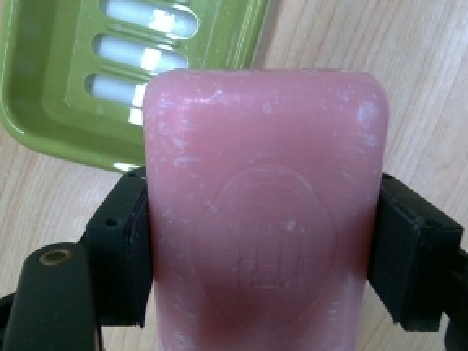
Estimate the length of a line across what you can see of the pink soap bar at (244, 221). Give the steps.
True span ≈ 4.7 cm
Edges: (151, 221), (372, 221)
Apparent span = 372 - 151 = 221 px
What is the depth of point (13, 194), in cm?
18.0
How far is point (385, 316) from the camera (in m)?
0.194
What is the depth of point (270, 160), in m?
0.067
